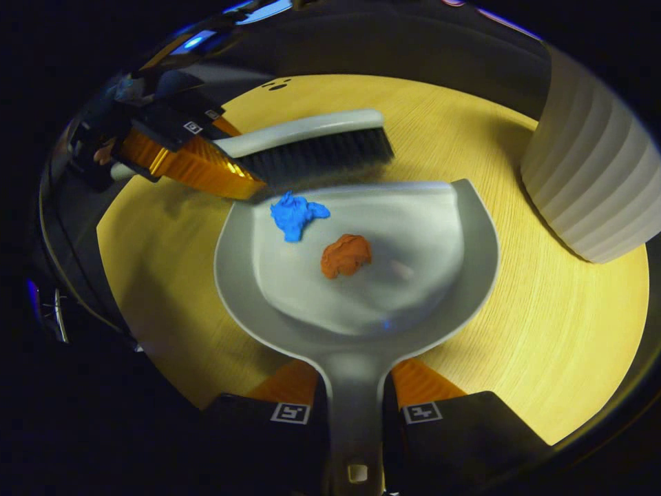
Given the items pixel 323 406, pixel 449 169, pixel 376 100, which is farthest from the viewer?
pixel 376 100

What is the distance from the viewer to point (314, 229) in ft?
0.574

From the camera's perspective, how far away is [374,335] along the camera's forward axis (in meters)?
0.131

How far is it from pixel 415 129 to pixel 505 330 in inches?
10.67

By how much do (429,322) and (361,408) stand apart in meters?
0.073

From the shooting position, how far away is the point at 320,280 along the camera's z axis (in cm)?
15.7

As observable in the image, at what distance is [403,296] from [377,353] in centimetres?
4.8

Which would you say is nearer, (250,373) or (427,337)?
(427,337)

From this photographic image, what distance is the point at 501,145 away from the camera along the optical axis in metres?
0.196

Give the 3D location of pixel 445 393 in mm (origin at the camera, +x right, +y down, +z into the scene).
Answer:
(49, 74, 67)

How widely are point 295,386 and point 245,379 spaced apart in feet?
0.271

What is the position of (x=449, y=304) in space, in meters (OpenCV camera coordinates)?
(0.075, 0.041, 0.121)

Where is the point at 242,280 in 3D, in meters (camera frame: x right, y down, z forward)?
(-0.067, 0.027, 0.156)

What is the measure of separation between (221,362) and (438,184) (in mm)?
250

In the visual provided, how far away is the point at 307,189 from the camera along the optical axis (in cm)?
18.4

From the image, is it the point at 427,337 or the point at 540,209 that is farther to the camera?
the point at 540,209

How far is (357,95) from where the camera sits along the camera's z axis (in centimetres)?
30.8

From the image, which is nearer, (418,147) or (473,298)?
(473,298)

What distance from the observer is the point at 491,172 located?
178 millimetres

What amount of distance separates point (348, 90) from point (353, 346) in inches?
18.43

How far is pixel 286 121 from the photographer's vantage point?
29.6cm

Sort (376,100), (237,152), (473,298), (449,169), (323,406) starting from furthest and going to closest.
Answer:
(376,100) > (449,169) > (237,152) > (473,298) > (323,406)

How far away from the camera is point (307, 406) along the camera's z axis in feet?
0.215
